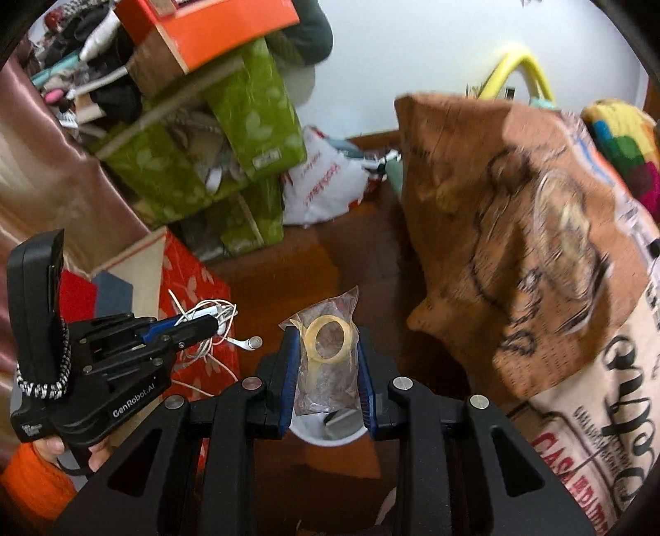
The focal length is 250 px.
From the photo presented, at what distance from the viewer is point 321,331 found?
127 millimetres

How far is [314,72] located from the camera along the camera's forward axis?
68.5 cm

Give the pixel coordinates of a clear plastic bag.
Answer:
(326, 371)

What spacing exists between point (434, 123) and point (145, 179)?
553mm

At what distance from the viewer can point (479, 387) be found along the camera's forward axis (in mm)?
267

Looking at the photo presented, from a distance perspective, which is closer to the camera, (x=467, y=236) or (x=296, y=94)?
(x=467, y=236)

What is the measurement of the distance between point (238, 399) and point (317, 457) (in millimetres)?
598

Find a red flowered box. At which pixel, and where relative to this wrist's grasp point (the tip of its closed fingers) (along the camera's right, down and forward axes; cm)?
(194, 289), offset (-30.3, 0.1, 41.9)

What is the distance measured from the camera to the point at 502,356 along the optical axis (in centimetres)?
21.3

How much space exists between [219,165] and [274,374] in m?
0.534

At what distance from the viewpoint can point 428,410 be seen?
0.201 feet

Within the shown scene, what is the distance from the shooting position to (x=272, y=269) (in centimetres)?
79.1

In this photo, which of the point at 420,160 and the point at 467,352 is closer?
the point at 467,352

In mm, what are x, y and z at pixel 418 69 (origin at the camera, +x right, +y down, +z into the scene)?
(366, -777, 688)

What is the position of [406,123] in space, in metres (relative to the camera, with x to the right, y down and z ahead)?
(0.140, -0.248, 0.351)

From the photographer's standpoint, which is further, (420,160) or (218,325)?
(420,160)

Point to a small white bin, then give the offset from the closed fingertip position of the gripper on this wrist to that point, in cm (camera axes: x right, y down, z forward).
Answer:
(326,439), offset (0.7, 26.8, 26.4)

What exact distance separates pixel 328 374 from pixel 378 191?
850mm

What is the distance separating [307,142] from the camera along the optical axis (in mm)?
689

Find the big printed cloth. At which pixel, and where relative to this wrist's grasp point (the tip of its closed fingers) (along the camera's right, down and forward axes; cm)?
(536, 248), offset (19.8, -6.0, 4.3)

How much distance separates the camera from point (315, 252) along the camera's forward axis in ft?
2.591
